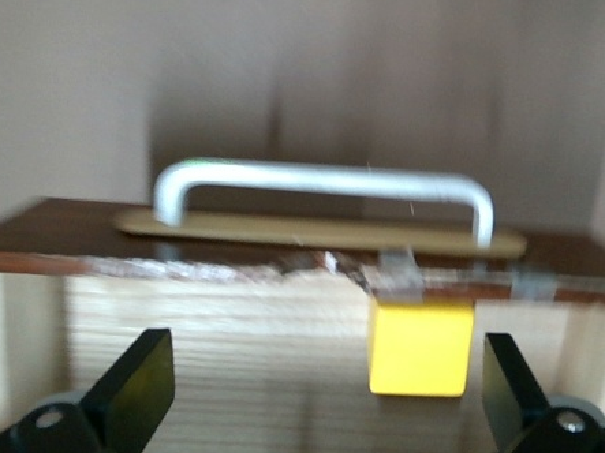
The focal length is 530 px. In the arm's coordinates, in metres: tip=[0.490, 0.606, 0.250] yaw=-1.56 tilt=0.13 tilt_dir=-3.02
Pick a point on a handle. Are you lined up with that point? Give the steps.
Handle: pixel (322, 184)
Going straight down, the gripper lands at: (345, 149)
Offset right in the image ≈ -0.010 m
Offset up in the image ≈ 0.014 m, after correcting for the viewing angle (in raw pixels, the point is below the landing spot)
Image right, in the arm's axes = (cos(yaw), sin(yaw)) = (cos(-1.56), sin(-1.56)) = (0.011, -1.000)
Image up, in the arm's axes = (-sin(yaw), cos(yaw)) = (1.000, 0.011)
Move = offset right * image right + offset up * image up = -0.010 * (0.011, -1.000) + 0.014 * (1.000, 0.011) = (0.014, 0.010) m
Target = tip + move = (0.490, 0.606) + (0.014, 0.010) = (0.504, 0.616) m
Length of the move = sqrt(0.014^2 + 0.010^2) = 0.017 m
Lined up (within 0.02 m)? 0.017 < 0.02, so yes
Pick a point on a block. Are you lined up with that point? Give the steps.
Block: pixel (422, 345)
Going straight down, the gripper lands at: (345, 149)
Offset right in the image ≈ 0.042 m
Offset up in the image ≈ -0.070 m
Image right, in the arm's axes = (cos(yaw), sin(yaw)) = (cos(-1.56), sin(-1.56)) = (0.011, -1.000)
Image up, in the arm's axes = (-sin(yaw), cos(yaw)) = (1.000, 0.011)
Move = offset right * image right + offset up * image up = 0.042 * (0.011, -1.000) + (-0.070) * (1.000, 0.011) = (-0.070, -0.043) m
Target = tip + move = (0.490, 0.606) + (-0.070, -0.043) = (0.420, 0.563) m
Length of the move = sqrt((-0.070)^2 + (-0.043)^2) = 0.082 m
Lined up (within 0.02 m)? 0.082 >= 0.02, so no
